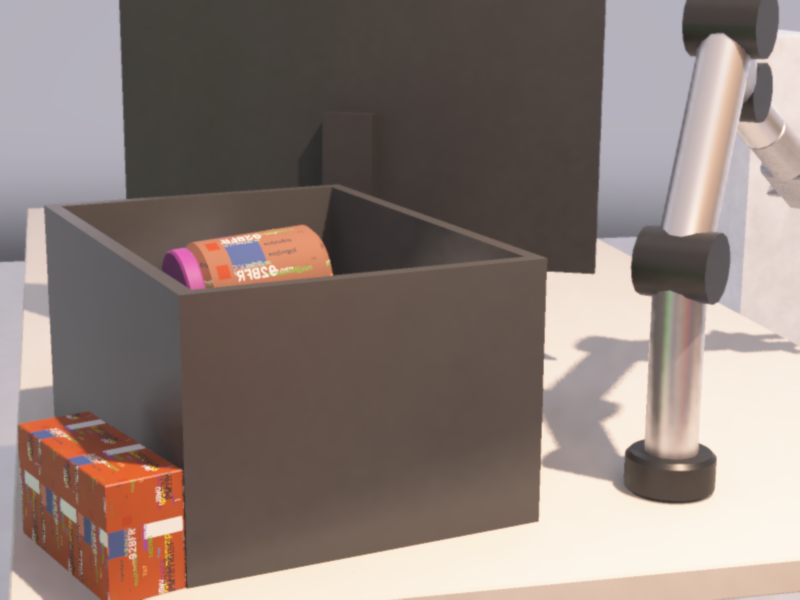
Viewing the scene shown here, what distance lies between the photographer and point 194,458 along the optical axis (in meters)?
1.05

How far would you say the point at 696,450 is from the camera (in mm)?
1259

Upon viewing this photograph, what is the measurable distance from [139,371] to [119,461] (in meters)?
0.09

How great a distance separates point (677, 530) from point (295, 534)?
314 mm

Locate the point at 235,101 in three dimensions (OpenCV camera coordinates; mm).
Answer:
(-183, -220, 1634)

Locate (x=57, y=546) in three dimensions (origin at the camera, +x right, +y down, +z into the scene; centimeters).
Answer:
(-25.9, 18.6, 111.1)

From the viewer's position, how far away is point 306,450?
109.2cm

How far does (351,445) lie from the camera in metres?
1.11

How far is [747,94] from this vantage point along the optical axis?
1426 millimetres

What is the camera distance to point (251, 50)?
1617 mm

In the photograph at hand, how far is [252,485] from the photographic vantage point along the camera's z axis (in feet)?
3.54

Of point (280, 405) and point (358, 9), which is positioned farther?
point (358, 9)

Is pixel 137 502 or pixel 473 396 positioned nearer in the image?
pixel 137 502

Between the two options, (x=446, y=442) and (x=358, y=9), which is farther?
(x=358, y=9)

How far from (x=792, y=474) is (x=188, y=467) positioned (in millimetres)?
568

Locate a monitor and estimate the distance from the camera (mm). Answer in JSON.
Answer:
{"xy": [377, 108], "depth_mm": 1600}

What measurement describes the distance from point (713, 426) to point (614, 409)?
10.4 centimetres

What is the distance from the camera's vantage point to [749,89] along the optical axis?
1.42 metres
